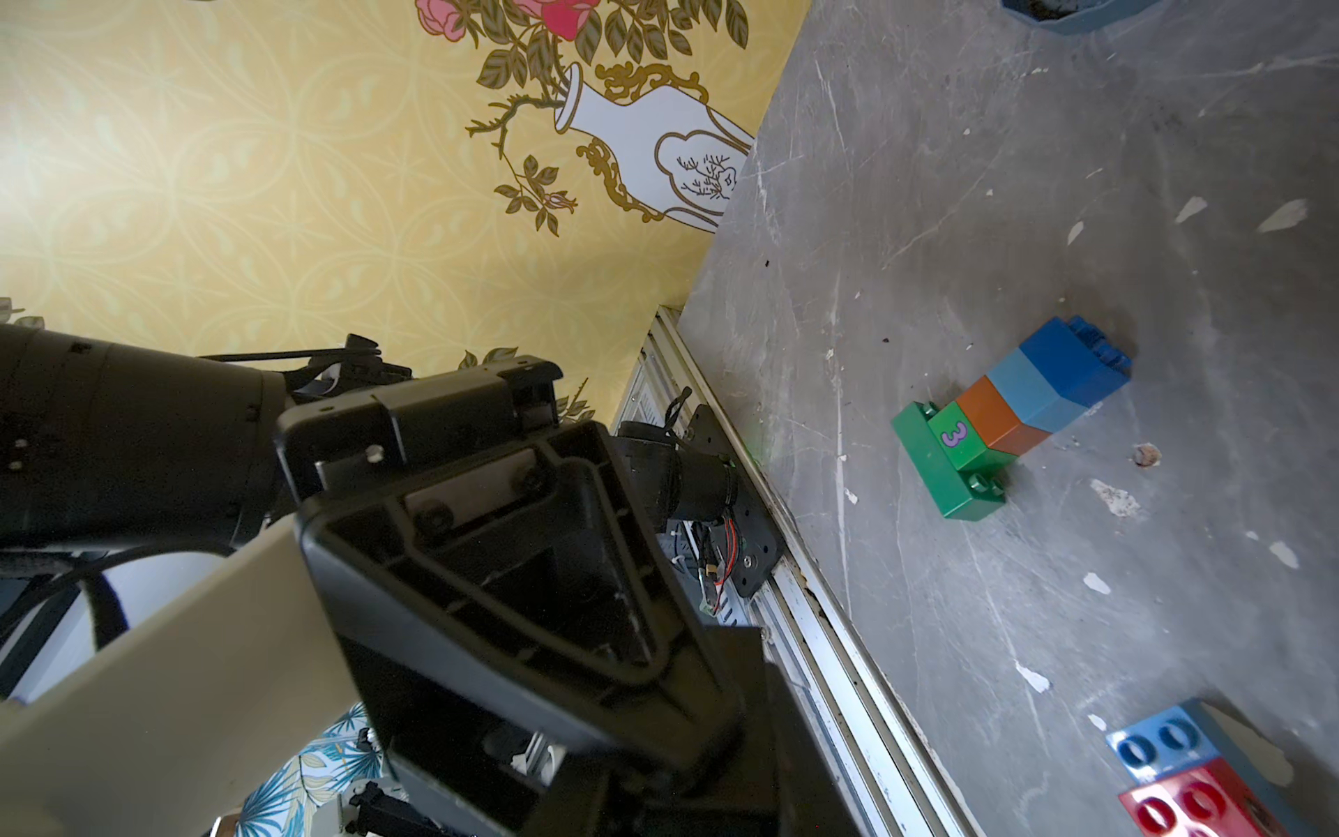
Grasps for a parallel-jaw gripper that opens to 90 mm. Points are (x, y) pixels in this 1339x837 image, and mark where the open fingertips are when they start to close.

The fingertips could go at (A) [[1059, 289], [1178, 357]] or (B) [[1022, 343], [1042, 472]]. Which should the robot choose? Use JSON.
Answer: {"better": "B", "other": "slips"}

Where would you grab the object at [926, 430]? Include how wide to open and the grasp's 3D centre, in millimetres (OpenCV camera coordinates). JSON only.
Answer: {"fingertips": [[928, 388], [1064, 461]], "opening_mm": 82, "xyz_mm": [168, 0, 261]}

